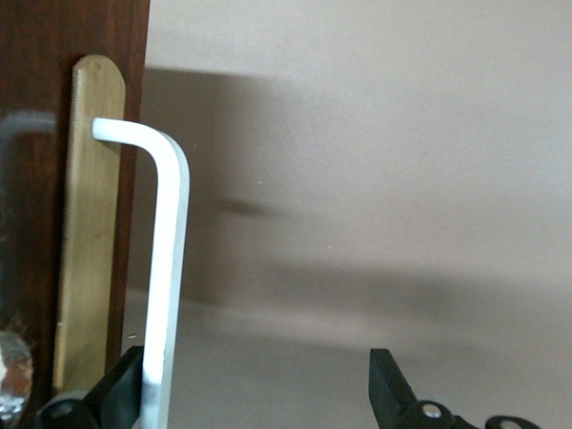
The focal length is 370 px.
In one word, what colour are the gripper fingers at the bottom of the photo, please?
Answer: Black
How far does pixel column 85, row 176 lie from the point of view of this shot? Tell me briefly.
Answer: 133 mm, roughly.
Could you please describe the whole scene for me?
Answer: A dark brown panel that looks like part of a door stands on the left, with a long gold-toned plate and a bent handle attached to it. Behind it is a plain, pale surface with soft shadows across it. Two black gripper fingers reach in from the bottom of the view.
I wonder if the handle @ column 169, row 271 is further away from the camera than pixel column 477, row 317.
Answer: no
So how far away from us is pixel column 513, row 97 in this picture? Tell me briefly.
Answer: Close to 248 mm.
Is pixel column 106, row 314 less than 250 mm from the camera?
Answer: yes
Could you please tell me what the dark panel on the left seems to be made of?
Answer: Dark, polished wood
